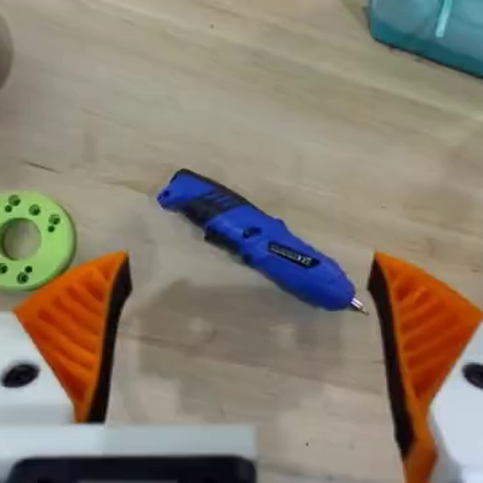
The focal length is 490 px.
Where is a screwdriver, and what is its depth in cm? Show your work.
Pixel: (240, 228)
Endpoints: (168, 184), (364, 306)
Apparent size = √((364 − 168)² + (306 − 184)²) = 231 px
Real size ≈ 22.3 cm
Depth = focal length × real size ÷ apparent size = 490 × 22.3 ÷ 231 = 47.3 cm
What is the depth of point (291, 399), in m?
0.466
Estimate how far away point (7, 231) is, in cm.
45.0
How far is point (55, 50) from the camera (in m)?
0.488
